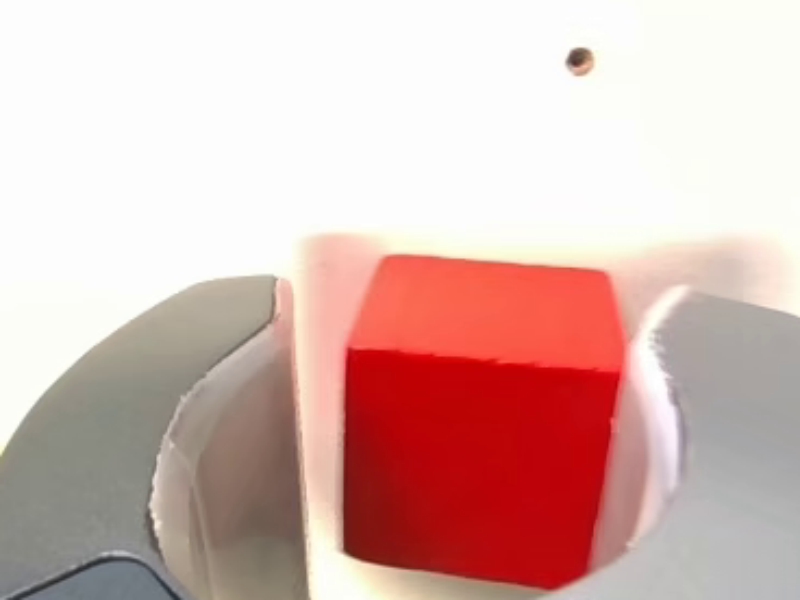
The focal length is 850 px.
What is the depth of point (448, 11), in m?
0.14
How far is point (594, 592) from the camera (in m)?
0.06
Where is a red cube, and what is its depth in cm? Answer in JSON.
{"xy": [481, 364], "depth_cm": 11.7}
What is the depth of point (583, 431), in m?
0.12
